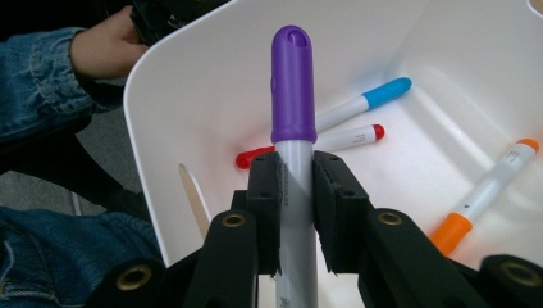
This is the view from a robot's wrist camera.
Question: How far away from the viewer does the orange-capped marker at (487, 189) sit?
[A] 0.329 m
[B] 0.205 m
[C] 0.127 m
Answer: [B] 0.205 m

Question: From the viewpoint of this shot, is the blue-capped marker at (365, 100) under 0.19 m away?
[A] No
[B] Yes
Answer: [A] No

Question: which is nearer, the white bin at (167, 102) or the red-capped marker at (348, 136)
[A] the white bin
[B] the red-capped marker
Answer: [A] the white bin

Question: What depth does the camera see the point at (22, 236) at?
[A] 0.141 m
[B] 0.052 m
[C] 0.086 m
[D] 0.232 m
Answer: [D] 0.232 m

Question: Can you tell how far the point at (60, 34) is from the camera?
[A] 0.071 m
[B] 0.273 m
[C] 0.139 m
Answer: [B] 0.273 m

Question: From where this photo was taken, how far away is the point at (24, 90)?
[A] 0.169 m
[B] 0.105 m
[C] 0.273 m
[D] 0.065 m
Answer: [C] 0.273 m

Question: Would the point at (487, 172) be farther from the viewpoint than the point at (518, 16)?
[A] No
[B] Yes
Answer: [B] Yes

Question: How much distance separates the camera from the point at (342, 157)?
[A] 0.249 m
[B] 0.461 m
Answer: [A] 0.249 m

